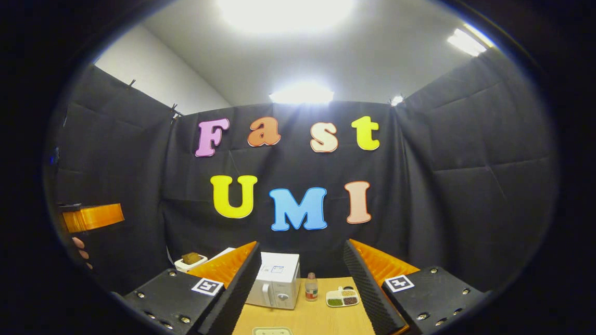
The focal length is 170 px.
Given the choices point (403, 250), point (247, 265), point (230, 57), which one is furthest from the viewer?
point (230, 57)

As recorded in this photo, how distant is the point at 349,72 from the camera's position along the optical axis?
6.814 ft

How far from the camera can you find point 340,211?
0.931m

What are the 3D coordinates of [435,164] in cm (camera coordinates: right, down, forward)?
(74.2, -2.8, 67.5)

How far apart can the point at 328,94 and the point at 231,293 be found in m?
2.929

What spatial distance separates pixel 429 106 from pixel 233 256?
45.54 inches

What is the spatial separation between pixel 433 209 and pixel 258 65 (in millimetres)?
2716

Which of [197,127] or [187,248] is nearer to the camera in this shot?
[187,248]

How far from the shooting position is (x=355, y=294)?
1.769 feet

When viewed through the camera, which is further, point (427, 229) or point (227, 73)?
point (227, 73)

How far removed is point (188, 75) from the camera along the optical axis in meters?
1.699

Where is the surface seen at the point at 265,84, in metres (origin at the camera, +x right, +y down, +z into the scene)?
(-0.559, -1.618, 2.473)

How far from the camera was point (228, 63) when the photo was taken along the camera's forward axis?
6.026 ft

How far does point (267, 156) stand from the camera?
101.8 cm

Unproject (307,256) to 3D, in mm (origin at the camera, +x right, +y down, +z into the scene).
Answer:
(54, 603, 863)

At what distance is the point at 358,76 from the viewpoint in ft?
7.034

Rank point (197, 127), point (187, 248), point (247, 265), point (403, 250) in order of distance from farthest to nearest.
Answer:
point (197, 127) > point (187, 248) > point (403, 250) > point (247, 265)

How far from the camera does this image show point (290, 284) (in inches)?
18.59

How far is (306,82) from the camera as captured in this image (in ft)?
8.038

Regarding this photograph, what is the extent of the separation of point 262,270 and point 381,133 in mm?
1161

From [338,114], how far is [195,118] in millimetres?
1100

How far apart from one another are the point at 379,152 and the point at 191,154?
131.6 centimetres

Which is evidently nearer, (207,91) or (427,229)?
(427,229)
